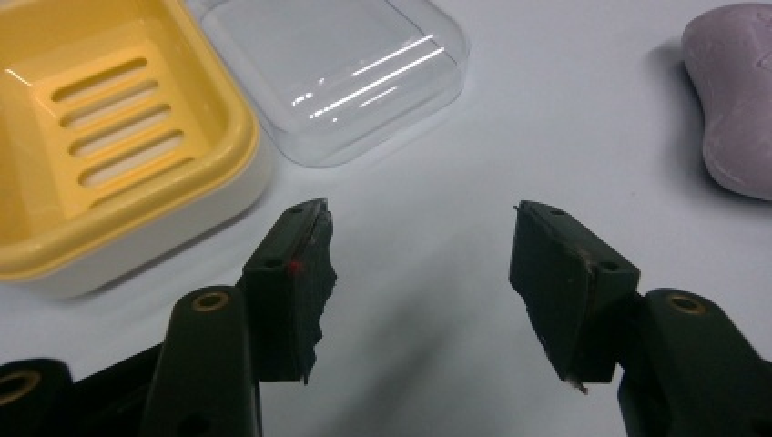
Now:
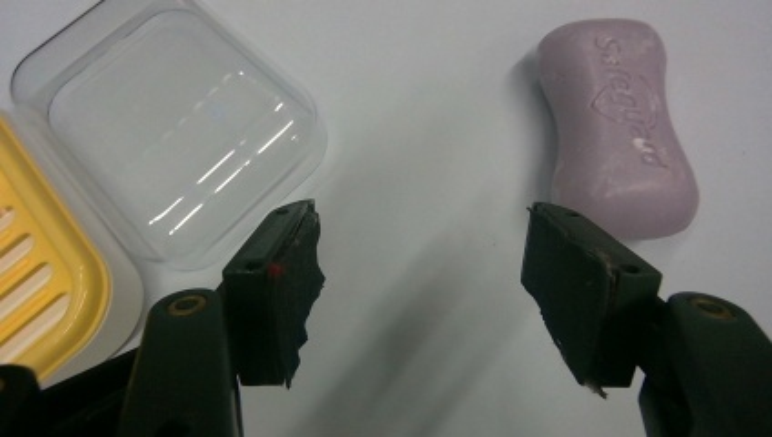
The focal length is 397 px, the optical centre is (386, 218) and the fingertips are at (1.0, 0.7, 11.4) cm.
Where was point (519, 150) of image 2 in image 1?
[656, 118]
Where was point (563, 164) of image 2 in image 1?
[721, 117]
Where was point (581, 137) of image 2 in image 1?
[746, 92]
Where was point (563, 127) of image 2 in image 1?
[719, 89]
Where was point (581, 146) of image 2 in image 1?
[746, 99]
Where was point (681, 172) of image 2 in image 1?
out of view
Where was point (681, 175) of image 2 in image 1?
out of view
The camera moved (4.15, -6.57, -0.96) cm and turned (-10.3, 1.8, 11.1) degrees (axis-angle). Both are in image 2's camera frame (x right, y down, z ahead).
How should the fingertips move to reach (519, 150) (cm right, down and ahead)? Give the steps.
Same point in image 1: (656, 118)
Lens distortion: small
With the camera's turn undone = (656, 118) rotated by (10.3, -1.8, -11.1) degrees = (625, -12)
Disparity in y = -12 - 150 = -162 px
Pixels from centre = -12 - 218 = -230 px
Depth = (focal length * move down - pixels from centre * move ahead) / disparity = (397 * (-6.57) - (-230) * (-0.96)) / (-162) = (-2608.29 - 220.8) / (-162) = -2829.09 / (-162) = 17.5 cm
Right of the camera = (x - centre x) * depth / focal length = (519 - 386) * 17.5 / 397 = 5.9 cm
Down from the camera = (y - centre y) * depth / focal length = (150 - 218) * 17.5 / 397 = -3.0 cm
From the fingertips = (right, down, depth) - fingertips = (5.9, -3.0, 17.5) - (1.0, 0.7, 11.4) = (4.9, -3.7, 6.1) cm
Is that point where the fingertips would close? no
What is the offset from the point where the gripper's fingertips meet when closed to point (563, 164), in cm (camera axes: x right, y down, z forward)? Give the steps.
Same point in image 1: (721, 117)
Lens distortion: small
With the camera's turn undone = (721, 117) rotated by (10.3, -1.8, -11.1) degrees = (692, -26)
Disparity in y = -26 - 164 = -190 px
Pixels from centre = -26 - 218 = -244 px
Depth = (focal length * move down - pixels from centre * move ahead) / disparity = (397 * (-6.57) - (-244) * (-0.96)) / (-190) = (-2608.29 - 234.24) / (-190) = -2842.53 / (-190) = 15.0 cm
Right of the camera = (x - centre x) * depth / focal length = (563 - 386) * 15.0 / 397 = 6.7 cm
Down from the camera = (y - centre y) * depth / focal length = (164 - 218) * 15.0 / 397 = -2.0 cm
From the fingertips = (right, down, depth) - fingertips = (6.7, -2.0, 15.0) - (1.0, 0.7, 11.4) = (5.7, -2.7, 3.6) cm
Is that point where the fingertips would close? no
